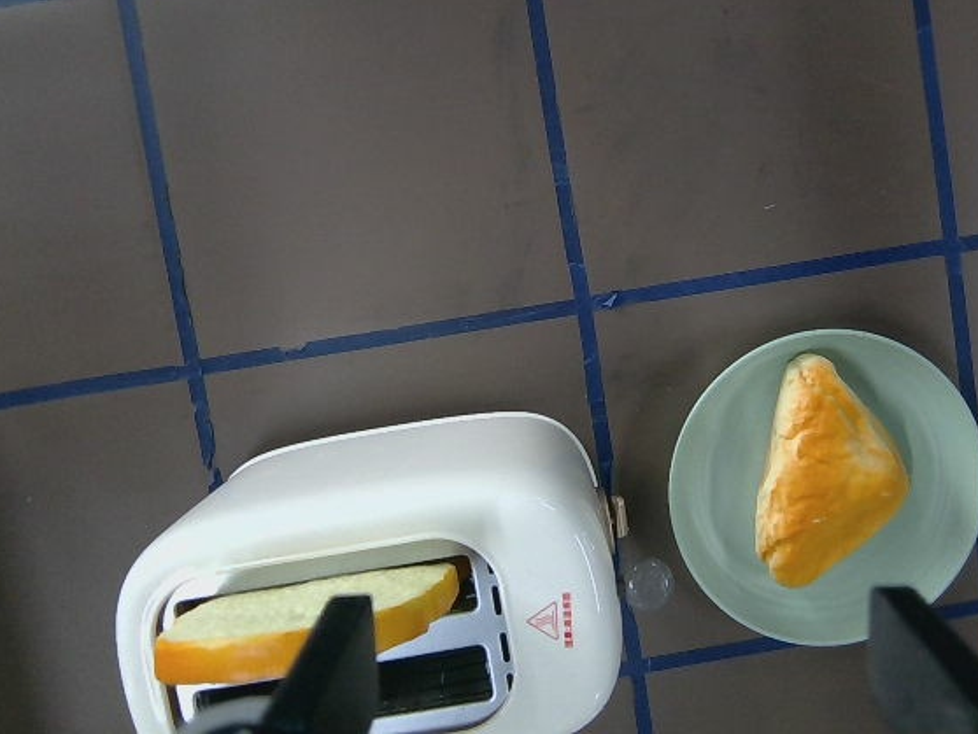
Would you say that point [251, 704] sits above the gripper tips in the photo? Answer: no
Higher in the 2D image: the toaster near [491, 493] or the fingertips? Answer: the toaster near [491, 493]
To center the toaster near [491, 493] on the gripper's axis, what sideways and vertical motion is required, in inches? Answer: left 1.6 in, down 1.6 in
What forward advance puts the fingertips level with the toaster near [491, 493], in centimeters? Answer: 19.8 cm
